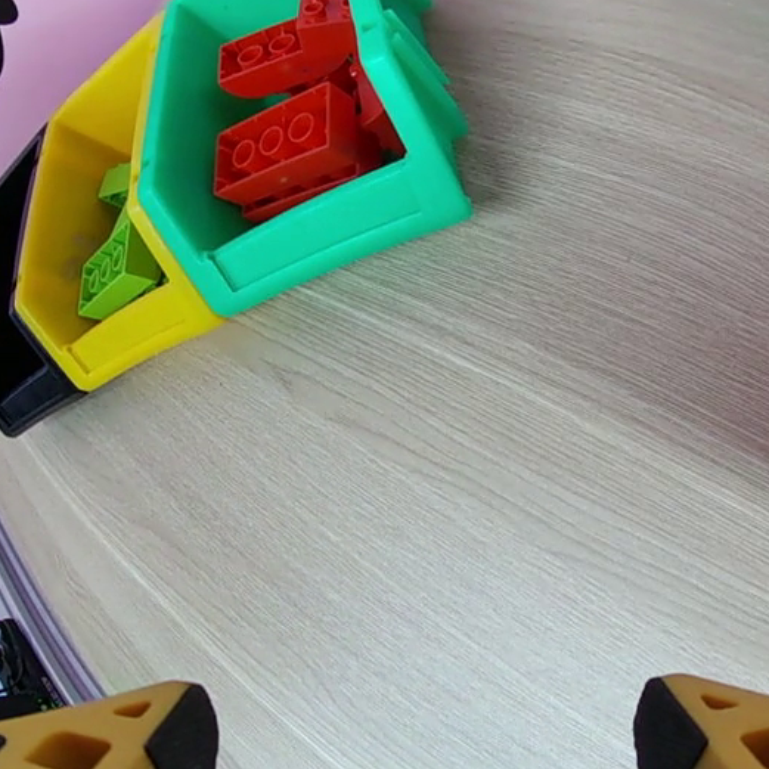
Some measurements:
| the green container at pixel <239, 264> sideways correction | left: 2.9 inches |
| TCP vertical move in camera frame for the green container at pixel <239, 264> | up |
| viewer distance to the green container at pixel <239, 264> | 9.4 inches |
